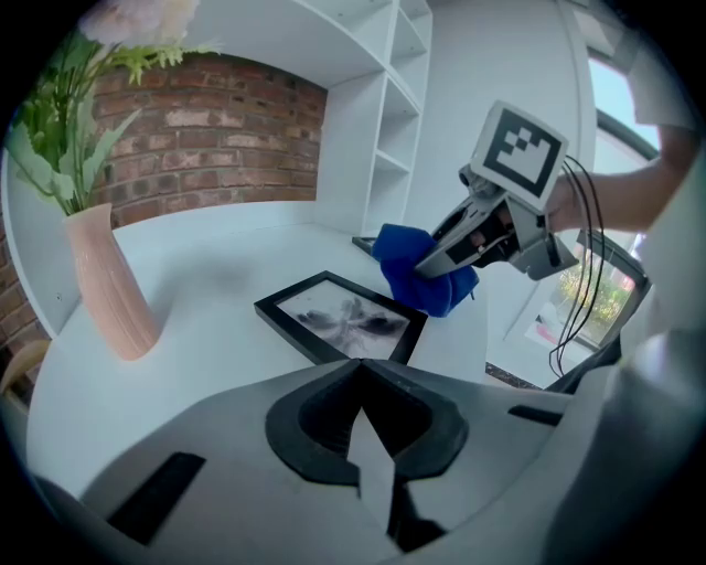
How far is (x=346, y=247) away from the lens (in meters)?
0.39

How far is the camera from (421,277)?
0.619ft

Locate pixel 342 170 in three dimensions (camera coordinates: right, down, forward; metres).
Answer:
(-0.044, -0.336, 0.456)

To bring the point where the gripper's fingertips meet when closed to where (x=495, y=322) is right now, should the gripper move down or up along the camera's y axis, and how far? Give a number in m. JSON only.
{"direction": "down", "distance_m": 0.194}

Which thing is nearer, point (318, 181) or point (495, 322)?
point (318, 181)

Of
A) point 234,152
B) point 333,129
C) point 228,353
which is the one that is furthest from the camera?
point 333,129

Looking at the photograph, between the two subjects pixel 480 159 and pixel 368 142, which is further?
pixel 368 142

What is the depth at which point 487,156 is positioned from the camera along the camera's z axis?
0.08 m

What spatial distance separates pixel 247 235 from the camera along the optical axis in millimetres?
385

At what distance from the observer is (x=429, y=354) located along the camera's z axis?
0.14 m

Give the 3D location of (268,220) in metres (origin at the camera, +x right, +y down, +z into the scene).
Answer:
(-0.274, -0.186, 0.466)

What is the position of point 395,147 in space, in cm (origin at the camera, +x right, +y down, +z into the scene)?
(15.7, -53.8, 56.1)

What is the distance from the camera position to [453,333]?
0.17 metres

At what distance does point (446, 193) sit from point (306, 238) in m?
0.84

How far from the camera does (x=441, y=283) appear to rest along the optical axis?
0.588 ft

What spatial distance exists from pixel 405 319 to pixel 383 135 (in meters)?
0.77

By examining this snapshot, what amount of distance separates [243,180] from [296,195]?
8.20 inches

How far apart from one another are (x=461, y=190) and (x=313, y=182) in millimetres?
768

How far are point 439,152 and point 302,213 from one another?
32.85 inches

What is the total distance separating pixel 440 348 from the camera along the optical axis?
15.3 centimetres

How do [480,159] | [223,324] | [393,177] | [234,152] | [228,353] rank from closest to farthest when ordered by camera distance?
1. [480,159]
2. [228,353]
3. [223,324]
4. [234,152]
5. [393,177]

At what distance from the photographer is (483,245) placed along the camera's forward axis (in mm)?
131

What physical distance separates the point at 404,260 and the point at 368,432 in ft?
0.56

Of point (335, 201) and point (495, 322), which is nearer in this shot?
point (335, 201)

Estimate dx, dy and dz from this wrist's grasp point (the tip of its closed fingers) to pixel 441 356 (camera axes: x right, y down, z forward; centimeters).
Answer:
(7.4, 2.1, 3.3)

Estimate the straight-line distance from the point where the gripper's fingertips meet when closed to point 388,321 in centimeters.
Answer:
6.2

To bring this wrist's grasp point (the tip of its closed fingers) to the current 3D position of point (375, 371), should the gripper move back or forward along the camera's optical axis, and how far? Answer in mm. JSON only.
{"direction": "back", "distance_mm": 20}
